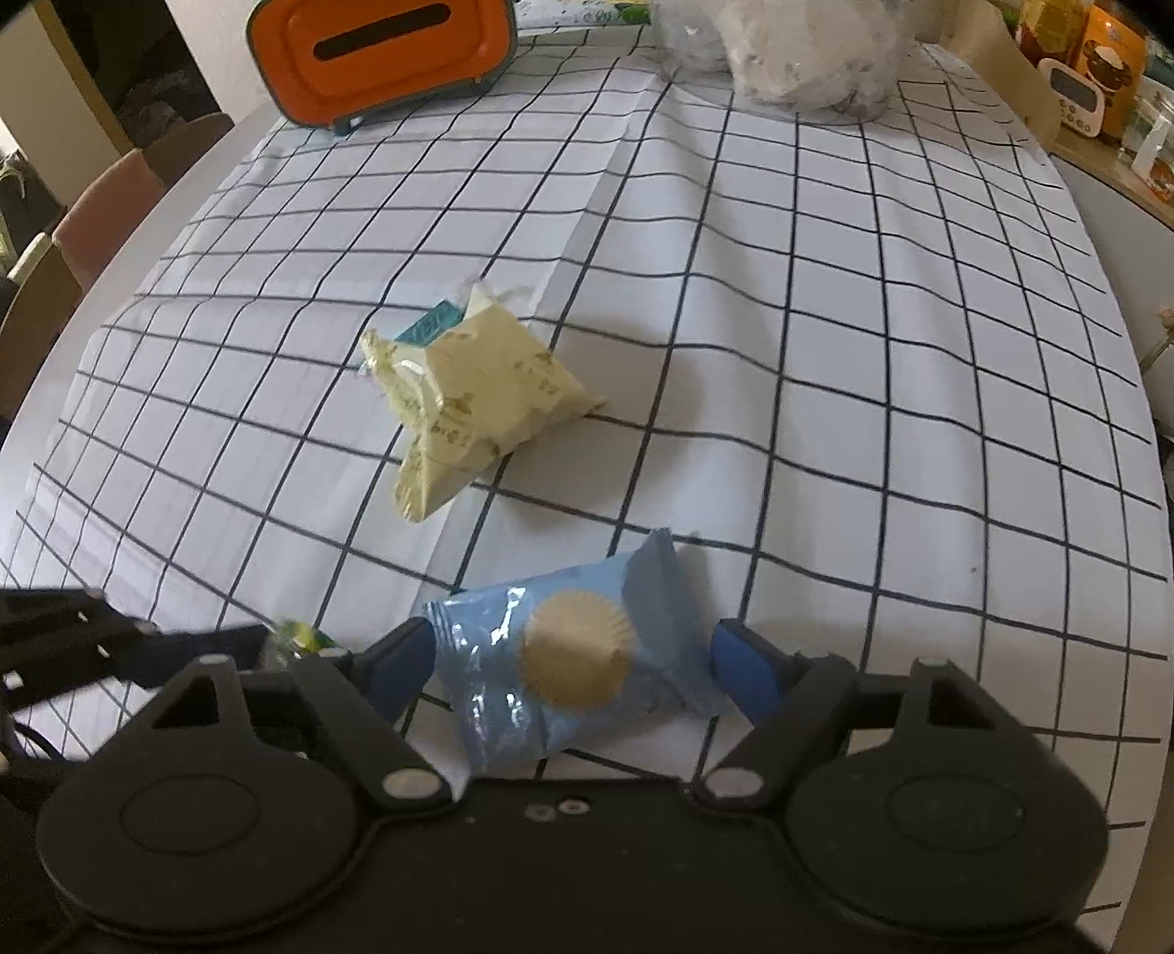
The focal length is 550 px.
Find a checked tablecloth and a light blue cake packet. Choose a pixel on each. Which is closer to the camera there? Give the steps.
Checked tablecloth: pixel (843, 366), depth ≈ 20.0 cm
Light blue cake packet: pixel (507, 624), depth ≈ 15.9 cm
Depths: 15.9 < 20.0
Closer to the camera: light blue cake packet
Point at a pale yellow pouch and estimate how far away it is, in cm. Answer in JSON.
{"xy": [478, 396], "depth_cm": 16.2}
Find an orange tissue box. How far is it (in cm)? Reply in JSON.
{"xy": [382, 52], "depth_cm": 27.2}
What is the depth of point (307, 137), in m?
0.339
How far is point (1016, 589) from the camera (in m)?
0.155
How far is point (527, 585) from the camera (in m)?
0.165
